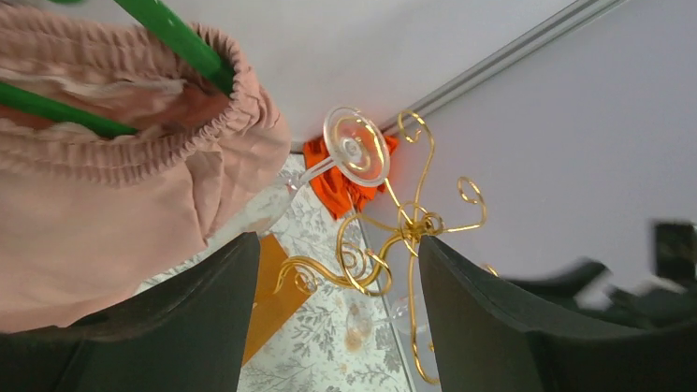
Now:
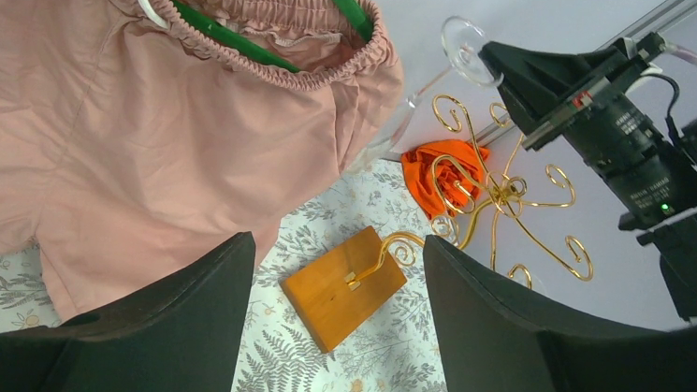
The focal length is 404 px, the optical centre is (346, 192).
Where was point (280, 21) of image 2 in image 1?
[62, 60]
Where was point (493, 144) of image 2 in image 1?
[402, 133]
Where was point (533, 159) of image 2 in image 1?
[443, 154]
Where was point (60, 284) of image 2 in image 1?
out of view
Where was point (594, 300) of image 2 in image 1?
hidden
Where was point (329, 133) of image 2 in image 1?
[186, 203]
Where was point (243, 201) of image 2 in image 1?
[70, 277]
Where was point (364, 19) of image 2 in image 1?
[218, 65]
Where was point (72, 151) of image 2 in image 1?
out of view
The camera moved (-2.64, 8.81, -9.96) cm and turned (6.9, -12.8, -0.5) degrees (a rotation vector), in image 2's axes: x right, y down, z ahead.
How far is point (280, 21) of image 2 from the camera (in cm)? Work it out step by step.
Same point in image 1: (62, 60)
Lens distortion: small
Without the rotation = (62, 60) rotated by (-6.9, 12.8, 0.5) degrees = (187, 122)
Shift in y = 122 − 21 = 101 px
Pixels from centre = 122 − 192 = -70 px
Depth = (focal length × move down − pixels from centre × move ahead) ÷ shift = (404 × 8.81 − (-70) × (-9.96)) ÷ 101 = (3559.24 − 697.2) ÷ 101 = 2862.04 ÷ 101 = 28.3 cm
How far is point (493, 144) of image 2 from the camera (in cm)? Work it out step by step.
Same point in image 1: (402, 133)
Lens distortion: small
Without the rotation = (402, 133) rotated by (-6.9, 12.8, 0.5) degrees = (498, 181)
Shift in y = 181 − 144 = 37 px
Pixels from centre = 181 − 192 = -11 px
Depth = (focal length × move down − pixels from centre × move ahead) ÷ shift = (404 × 8.81 − (-11) × (-9.96)) ÷ 37 = (3559.24 − 109.56) ÷ 37 = 3449.68 ÷ 37 = 93.2 cm
